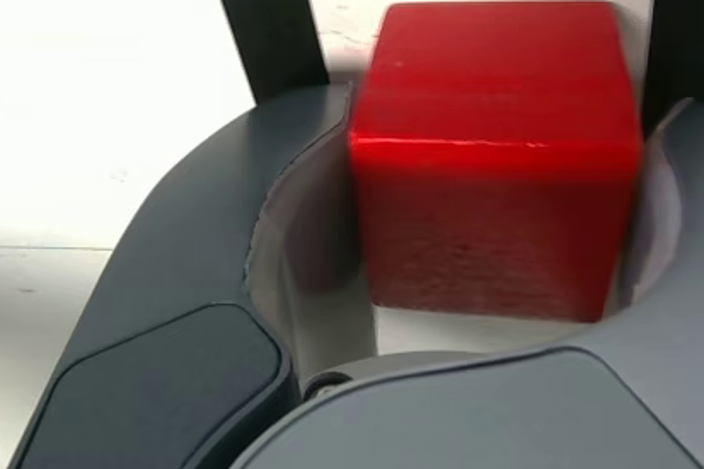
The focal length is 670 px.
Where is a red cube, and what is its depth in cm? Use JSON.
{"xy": [496, 142], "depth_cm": 9.4}
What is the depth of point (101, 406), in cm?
6.7
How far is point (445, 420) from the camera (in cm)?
5.8
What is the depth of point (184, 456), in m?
0.062
